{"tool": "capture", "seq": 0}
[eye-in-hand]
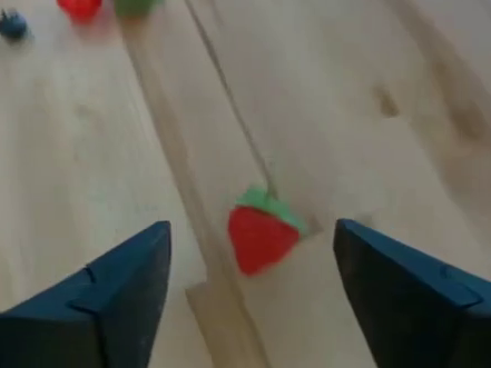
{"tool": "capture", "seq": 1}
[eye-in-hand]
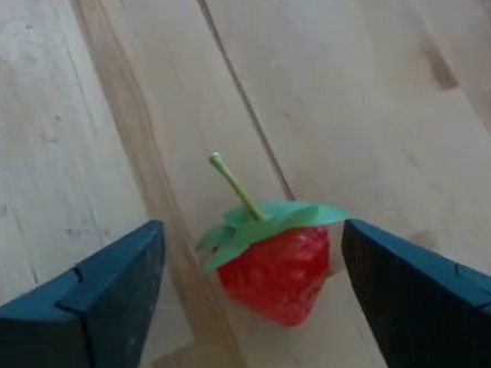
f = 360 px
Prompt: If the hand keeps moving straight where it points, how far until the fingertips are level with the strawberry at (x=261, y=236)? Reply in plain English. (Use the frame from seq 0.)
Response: 5.2 cm ahead.

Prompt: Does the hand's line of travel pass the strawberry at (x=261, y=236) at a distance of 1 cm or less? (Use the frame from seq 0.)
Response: no

